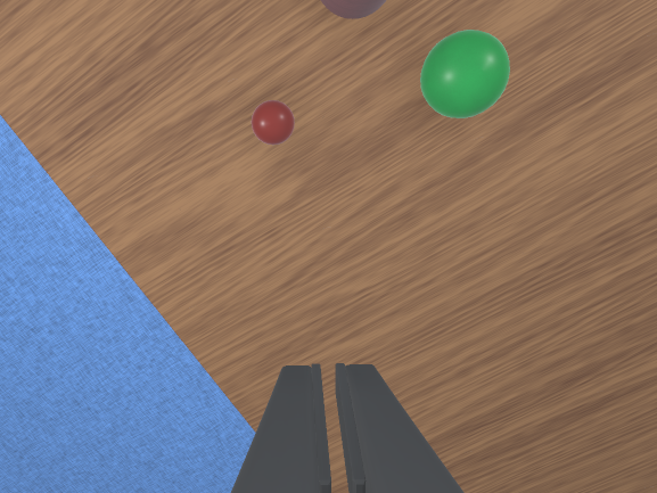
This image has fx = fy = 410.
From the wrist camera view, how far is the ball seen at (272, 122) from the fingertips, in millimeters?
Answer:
About 298 millimeters.
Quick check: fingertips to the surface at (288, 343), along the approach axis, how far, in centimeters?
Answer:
About 32.4 centimeters.
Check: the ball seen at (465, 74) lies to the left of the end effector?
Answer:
No
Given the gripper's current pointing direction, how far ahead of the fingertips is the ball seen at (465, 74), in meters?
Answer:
Around 0.267 meters to go.
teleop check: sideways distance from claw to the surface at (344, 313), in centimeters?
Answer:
Best guess: 4.9 centimeters to the right.
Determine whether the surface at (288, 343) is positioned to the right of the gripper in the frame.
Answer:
No
